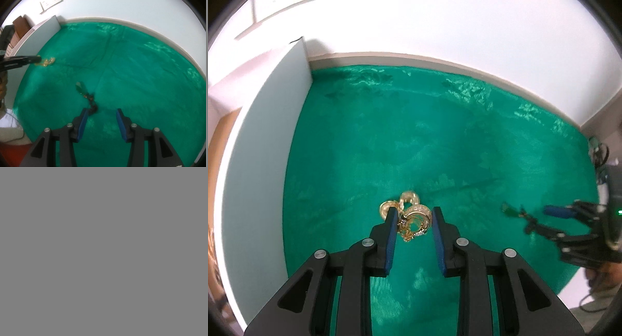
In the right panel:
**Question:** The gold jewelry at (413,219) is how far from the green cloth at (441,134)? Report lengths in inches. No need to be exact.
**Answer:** They're about 5 inches apart.

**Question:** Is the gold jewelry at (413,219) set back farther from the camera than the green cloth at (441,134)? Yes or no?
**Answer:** no

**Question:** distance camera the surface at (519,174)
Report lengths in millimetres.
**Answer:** About 210 millimetres.

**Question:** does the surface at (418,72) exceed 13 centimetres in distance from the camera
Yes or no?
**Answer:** yes

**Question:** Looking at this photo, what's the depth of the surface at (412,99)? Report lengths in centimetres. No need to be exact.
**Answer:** I'd say 22 centimetres.

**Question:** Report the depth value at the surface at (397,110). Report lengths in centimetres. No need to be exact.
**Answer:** About 21 centimetres.

